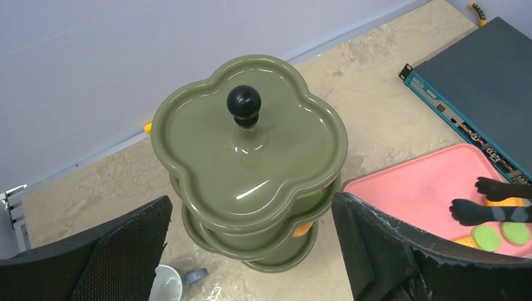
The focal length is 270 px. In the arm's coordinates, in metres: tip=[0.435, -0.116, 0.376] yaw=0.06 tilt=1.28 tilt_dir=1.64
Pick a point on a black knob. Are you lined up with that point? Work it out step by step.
Black knob: at (243, 97)
Where the gripper would land if it went straight down: (263, 234)
Error right in the picture ≈ -0.015 m
Error up in the picture ≈ 0.097 m
Picture right, in the arm's axes = (cos(yaw), sin(yaw)) = (cos(0.06), sin(0.06)) = (0.998, 0.060)
Picture up, in the arm's axes = (-sin(yaw), cos(yaw)) = (-0.060, 0.998)
Move = error right × picture right + error up × picture up = -0.015 × (0.998, 0.060) + 0.097 × (-0.060, 0.998) = (-0.021, 0.096) m
Target = tip + move = (0.435, -0.116) + (-0.021, 0.096) = (0.414, -0.020) m
Length of the move = √((-0.021)² + 0.096²) = 0.098 m
Lined up (within 0.02 m)? 0.098 ≥ 0.02, so no
